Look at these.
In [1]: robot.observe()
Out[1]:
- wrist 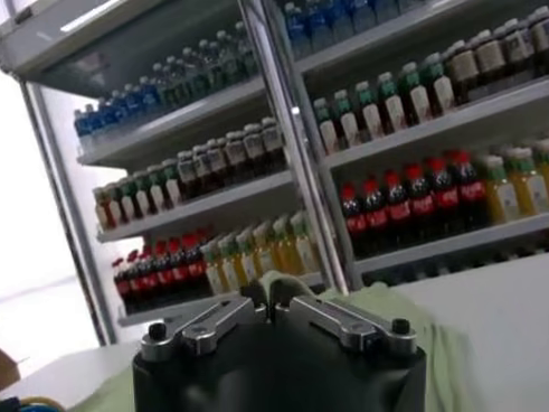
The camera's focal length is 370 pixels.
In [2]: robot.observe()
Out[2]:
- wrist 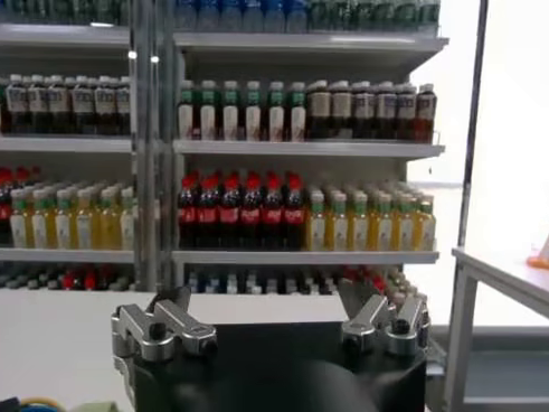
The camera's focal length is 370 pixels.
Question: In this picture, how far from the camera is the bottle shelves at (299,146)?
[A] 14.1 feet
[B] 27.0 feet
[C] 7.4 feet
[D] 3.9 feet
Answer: D

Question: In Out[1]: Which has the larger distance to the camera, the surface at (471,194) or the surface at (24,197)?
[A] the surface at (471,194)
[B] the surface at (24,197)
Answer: B

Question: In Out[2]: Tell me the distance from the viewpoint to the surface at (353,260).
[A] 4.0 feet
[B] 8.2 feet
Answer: A

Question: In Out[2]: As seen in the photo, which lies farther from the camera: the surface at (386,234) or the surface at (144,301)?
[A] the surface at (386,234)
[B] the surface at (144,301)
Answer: A

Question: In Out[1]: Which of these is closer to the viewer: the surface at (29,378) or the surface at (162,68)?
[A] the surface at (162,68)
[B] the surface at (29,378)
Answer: B

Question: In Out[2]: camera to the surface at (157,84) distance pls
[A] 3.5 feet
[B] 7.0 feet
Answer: A

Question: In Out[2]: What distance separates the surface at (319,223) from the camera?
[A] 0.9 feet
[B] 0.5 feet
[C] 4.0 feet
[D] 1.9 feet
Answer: C

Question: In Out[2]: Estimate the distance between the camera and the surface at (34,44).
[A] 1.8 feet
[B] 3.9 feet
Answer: B

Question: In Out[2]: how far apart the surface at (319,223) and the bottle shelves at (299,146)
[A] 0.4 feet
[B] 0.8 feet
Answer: B

